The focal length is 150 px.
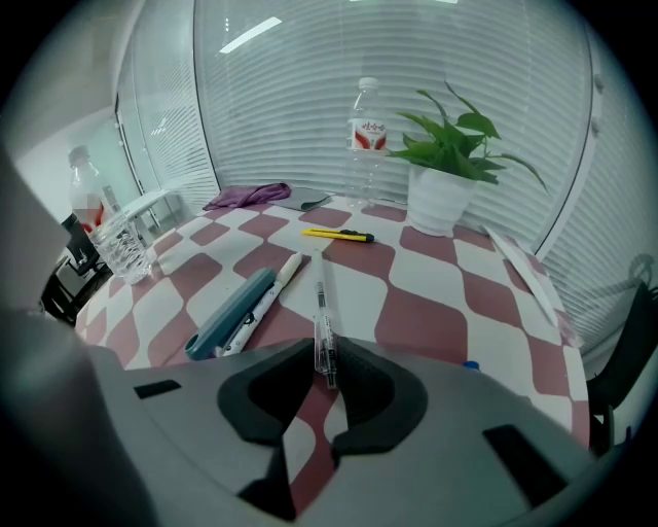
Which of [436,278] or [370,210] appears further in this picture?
[370,210]

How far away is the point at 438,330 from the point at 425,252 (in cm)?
11.2

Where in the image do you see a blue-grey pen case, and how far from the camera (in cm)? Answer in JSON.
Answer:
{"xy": [231, 312], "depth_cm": 11.2}

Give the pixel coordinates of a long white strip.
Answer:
[524, 269]

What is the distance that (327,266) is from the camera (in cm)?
17.7

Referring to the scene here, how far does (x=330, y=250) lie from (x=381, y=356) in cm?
14.4

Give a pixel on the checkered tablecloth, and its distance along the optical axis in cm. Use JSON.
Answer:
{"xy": [443, 318], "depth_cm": 11.9}

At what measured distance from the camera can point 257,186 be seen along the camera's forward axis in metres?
0.35

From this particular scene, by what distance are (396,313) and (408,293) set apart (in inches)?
1.11

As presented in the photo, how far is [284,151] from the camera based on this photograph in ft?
1.25

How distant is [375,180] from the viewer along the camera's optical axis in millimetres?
253

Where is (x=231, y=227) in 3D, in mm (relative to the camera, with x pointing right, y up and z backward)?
(-178, 62, -259)

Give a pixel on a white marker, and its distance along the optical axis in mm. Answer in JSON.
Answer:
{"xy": [270, 292], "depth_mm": 138}

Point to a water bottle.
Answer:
(367, 133)

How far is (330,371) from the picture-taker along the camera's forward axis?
0.10m

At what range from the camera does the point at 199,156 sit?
1.608ft

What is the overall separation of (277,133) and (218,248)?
36.6cm

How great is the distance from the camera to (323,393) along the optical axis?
0.09m

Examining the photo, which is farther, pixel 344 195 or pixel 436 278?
pixel 344 195

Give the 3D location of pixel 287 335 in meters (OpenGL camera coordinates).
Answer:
(-0.033, -0.060, -0.118)

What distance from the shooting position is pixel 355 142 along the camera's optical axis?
0.21 m

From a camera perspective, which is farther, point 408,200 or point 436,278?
point 408,200

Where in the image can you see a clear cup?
(128,247)
